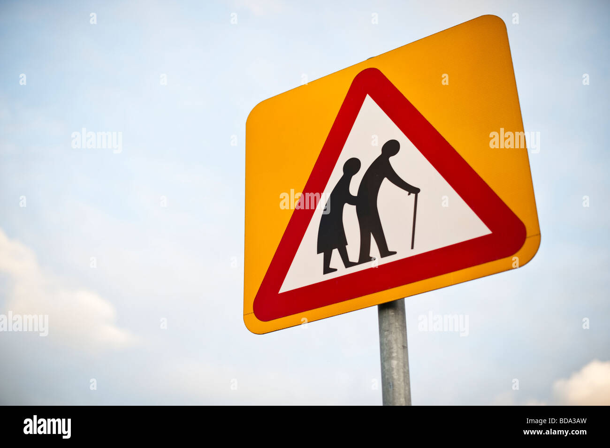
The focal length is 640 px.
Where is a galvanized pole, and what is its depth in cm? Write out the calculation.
Location: (394, 353)
Endpoints: (392, 302), (396, 405)
Apparent size = sqrt((396 - 392)**2 + (405 - 302)**2) = 103 px
True size ~ 28.0 cm
Distance = focal length * true size / apparent size = 640 * 28.0 / 103 = 174.0 cm
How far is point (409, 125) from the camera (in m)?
2.025
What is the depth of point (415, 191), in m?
1.931
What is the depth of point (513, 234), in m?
1.757
